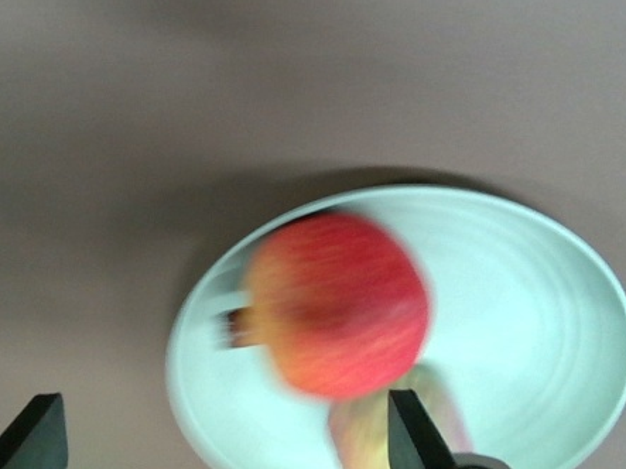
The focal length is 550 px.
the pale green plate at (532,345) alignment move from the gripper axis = 15 cm to the right, 3 cm down
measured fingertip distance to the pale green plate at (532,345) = 19 cm
